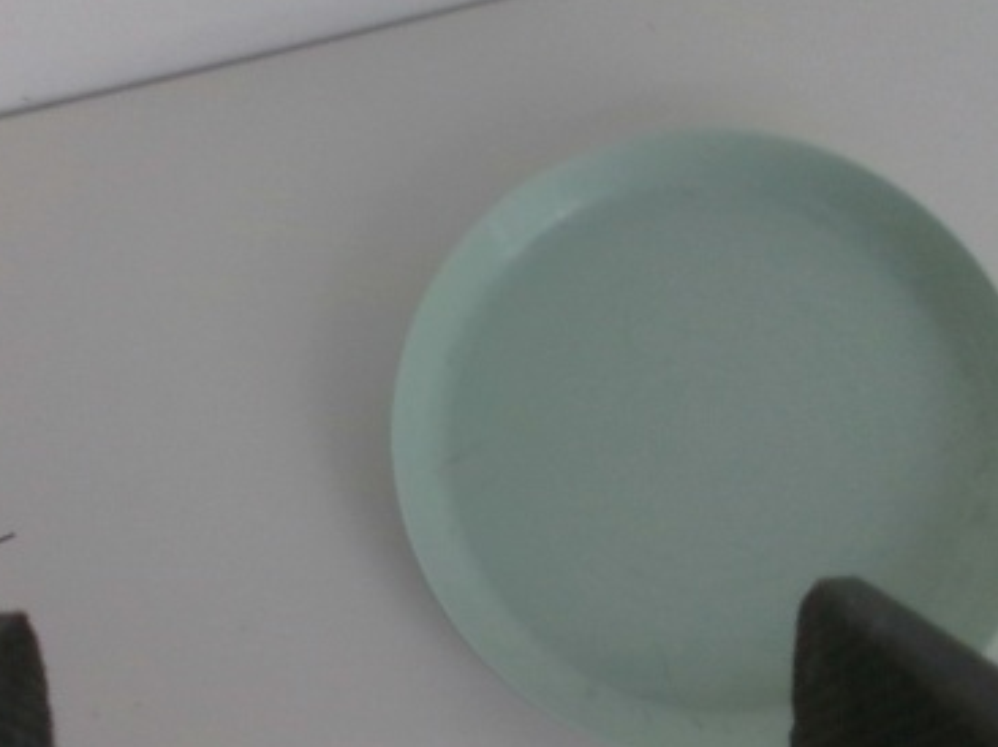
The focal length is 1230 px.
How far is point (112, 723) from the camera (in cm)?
38.4
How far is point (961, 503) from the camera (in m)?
0.370
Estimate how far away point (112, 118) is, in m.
0.447
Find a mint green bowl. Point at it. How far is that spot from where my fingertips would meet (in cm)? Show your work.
Where the fingertips would meet: pixel (434, 693), depth ≈ 11.9 cm
Mint green bowl: pixel (716, 397), depth ≈ 39.1 cm
Ahead = object depth - fingertip depth = 39.1 - 11.9 = 27.2 cm
Right of the fingertips ≈ 9.8 cm
Down from the fingertips ≈ -2.3 cm
Distance = √(ahead² + right² + down²) = √(27.2² + 9.8² + (-2.3)²) = 29.0 cm
